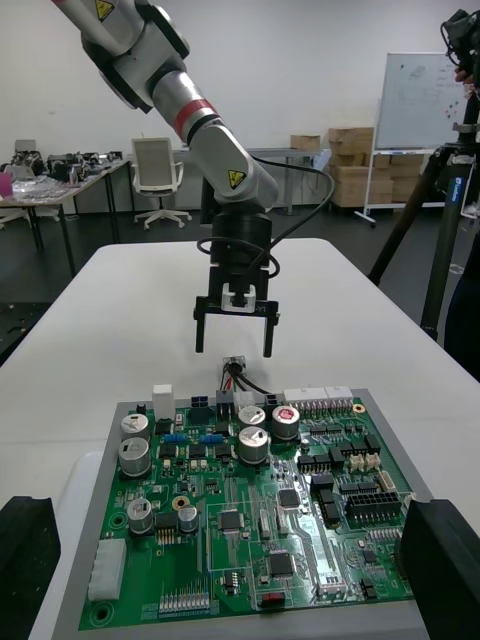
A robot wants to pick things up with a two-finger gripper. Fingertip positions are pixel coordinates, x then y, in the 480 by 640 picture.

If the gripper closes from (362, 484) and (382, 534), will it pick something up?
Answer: Yes

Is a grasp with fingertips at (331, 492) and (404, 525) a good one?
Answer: No

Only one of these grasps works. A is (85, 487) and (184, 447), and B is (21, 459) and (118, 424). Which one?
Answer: A

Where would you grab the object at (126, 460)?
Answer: [[104, 478], [167, 452]]

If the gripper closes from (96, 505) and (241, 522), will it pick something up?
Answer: Yes

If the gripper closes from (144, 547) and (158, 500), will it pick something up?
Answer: Yes

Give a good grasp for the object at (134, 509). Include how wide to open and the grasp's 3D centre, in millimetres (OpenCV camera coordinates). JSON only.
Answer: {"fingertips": [[156, 552], [159, 492]], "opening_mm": 35, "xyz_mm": [-40, 103, 203]}

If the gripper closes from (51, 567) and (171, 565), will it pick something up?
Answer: Yes

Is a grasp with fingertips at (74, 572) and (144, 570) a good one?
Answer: Yes

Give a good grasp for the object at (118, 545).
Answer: [[71, 575], [149, 567]]

